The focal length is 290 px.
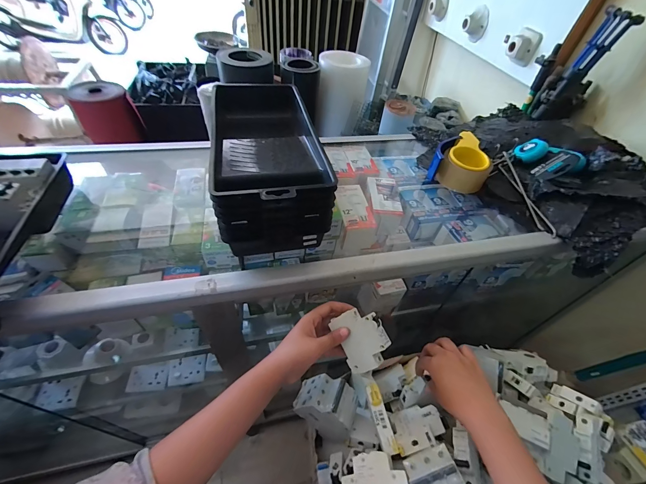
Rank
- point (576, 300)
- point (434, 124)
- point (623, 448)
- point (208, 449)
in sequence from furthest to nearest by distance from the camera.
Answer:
point (434, 124), point (576, 300), point (623, 448), point (208, 449)

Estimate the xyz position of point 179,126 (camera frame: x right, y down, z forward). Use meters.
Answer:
(-0.808, -0.649, 1.618)

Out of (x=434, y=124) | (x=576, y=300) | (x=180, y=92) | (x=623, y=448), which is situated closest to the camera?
(x=623, y=448)

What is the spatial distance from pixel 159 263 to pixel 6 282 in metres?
0.245

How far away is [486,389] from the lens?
0.344 m

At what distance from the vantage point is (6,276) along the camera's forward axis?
508 millimetres

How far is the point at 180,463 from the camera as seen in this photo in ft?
0.985

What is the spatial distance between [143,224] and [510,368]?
2.370ft

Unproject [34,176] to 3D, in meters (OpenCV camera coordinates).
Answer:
(-0.425, -0.096, 0.425)

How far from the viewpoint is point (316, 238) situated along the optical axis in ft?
1.413

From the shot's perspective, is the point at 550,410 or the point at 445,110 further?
the point at 445,110

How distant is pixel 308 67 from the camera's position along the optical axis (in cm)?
122.1

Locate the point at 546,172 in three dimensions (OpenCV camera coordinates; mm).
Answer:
(452, -140, 583)

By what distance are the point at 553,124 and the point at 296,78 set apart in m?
0.907

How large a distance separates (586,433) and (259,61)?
1.490m

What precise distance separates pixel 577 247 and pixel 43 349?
1.178 metres

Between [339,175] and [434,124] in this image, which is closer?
[339,175]

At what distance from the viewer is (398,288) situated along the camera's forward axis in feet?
1.882

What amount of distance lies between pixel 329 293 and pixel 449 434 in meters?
0.301

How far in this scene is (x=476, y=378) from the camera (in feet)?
1.164

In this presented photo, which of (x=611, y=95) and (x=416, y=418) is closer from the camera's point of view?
(x=416, y=418)

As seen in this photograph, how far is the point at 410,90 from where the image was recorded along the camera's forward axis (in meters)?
1.677

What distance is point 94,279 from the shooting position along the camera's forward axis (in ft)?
1.816
